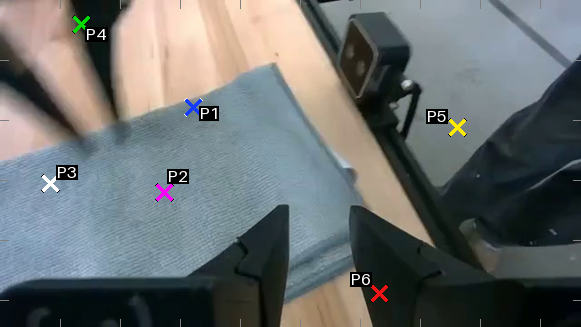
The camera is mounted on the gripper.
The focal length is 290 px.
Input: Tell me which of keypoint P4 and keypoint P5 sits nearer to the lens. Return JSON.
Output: {"value": "keypoint P4"}
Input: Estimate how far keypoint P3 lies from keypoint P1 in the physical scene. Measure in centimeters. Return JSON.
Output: {"value_cm": 10.2}
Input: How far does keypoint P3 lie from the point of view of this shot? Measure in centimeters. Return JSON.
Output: {"value_cm": 18.3}
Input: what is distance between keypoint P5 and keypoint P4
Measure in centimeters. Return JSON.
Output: {"value_cm": 129.3}
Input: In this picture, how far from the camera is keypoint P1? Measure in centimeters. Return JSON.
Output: {"value_cm": 21.7}
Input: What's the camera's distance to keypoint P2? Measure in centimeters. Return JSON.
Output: {"value_cm": 18.2}
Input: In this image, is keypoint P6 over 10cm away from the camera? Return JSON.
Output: {"value": false}
